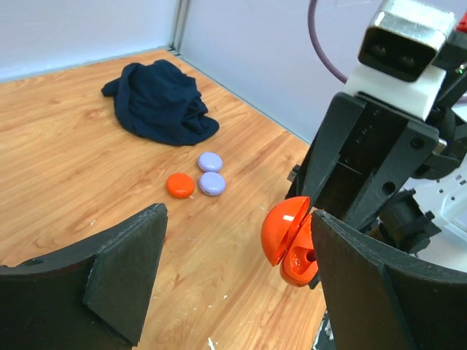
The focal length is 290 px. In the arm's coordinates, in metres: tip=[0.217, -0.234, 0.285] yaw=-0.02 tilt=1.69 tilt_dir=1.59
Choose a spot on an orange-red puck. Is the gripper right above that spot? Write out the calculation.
Orange-red puck: at (180, 185)
Going straight down, the gripper lands: below the image
Error right in the image: about -0.028 m
Error up in the image: about 0.249 m
Image right, in the arm's axes = (cos(yaw), sin(yaw)) = (cos(-0.02), sin(-0.02)) = (1.000, -0.020)
Image up, in the arm's axes = (-sin(yaw), cos(yaw)) = (0.020, 1.000)
Move = error right * image right + error up * image up = -0.028 * (1.000, -0.020) + 0.249 * (0.020, 1.000) = (-0.023, 0.250) m
Goal = tip + move = (0.217, -0.234) + (-0.023, 0.250) = (0.194, 0.016) m
Length of the move = sqrt((-0.023)^2 + 0.250^2) = 0.251 m
Lined up (within 0.02 m)? 0.251 >= 0.02, so no
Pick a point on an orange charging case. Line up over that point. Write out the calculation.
Orange charging case: at (286, 230)
Going straight down, the gripper lands: below the image
Error right in the image: about 0.031 m
Error up in the image: about 0.001 m
Image right, in the arm's axes = (cos(yaw), sin(yaw)) = (cos(-0.02), sin(-0.02)) = (1.000, -0.020)
Image up, in the arm's axes = (-sin(yaw), cos(yaw)) = (0.020, 1.000)
Move = error right * image right + error up * image up = 0.031 * (1.000, -0.020) + 0.001 * (0.020, 1.000) = (0.031, 0.000) m
Goal = tip + move = (0.217, -0.234) + (0.031, 0.000) = (0.248, -0.234) m
Length of the move = sqrt(0.031^2 + 0.000^2) = 0.031 m
Lined up before the move (within 0.02 m)? 0.031 >= 0.02, so no
